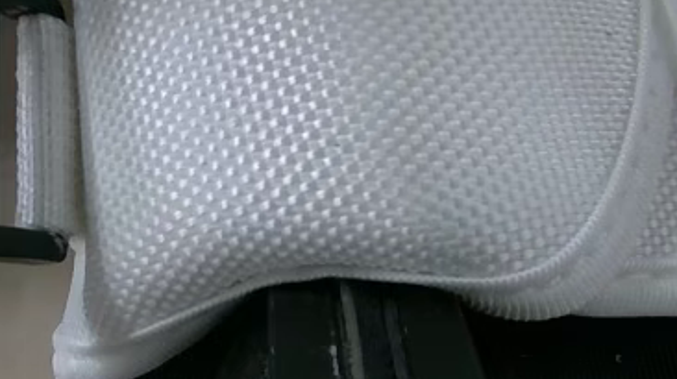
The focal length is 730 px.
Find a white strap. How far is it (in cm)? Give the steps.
Position in the image: (49, 110)
Opposite edges: (49, 17), (49, 230)
Span in the image = 230 - 17 = 213 px
Physical span ≈ 2.5 cm
Distance = focal length × physical span / span in the image = 730 × 2.5 / 213 = 8.6 cm
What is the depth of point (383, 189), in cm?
6.7
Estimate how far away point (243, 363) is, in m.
0.068
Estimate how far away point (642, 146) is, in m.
0.078
